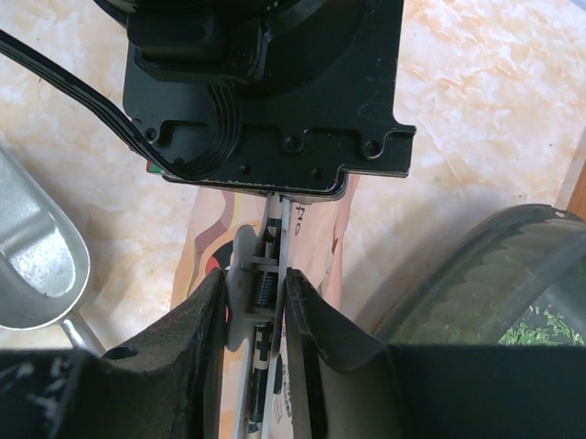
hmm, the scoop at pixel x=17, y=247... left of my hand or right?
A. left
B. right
A
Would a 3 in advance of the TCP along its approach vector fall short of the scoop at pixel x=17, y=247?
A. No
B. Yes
B
